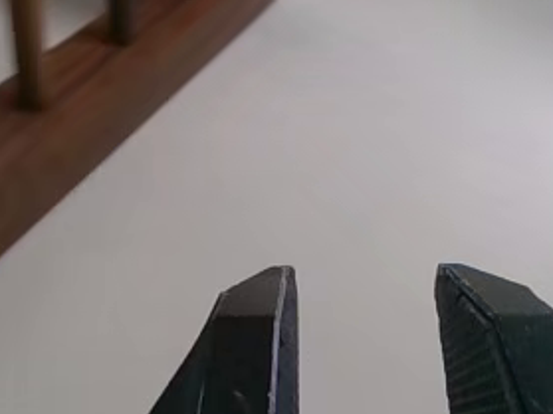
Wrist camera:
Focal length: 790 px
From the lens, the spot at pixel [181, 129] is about 224 mm away.
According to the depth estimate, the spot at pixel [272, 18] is 278 mm from the camera.
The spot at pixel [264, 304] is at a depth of 86 mm.
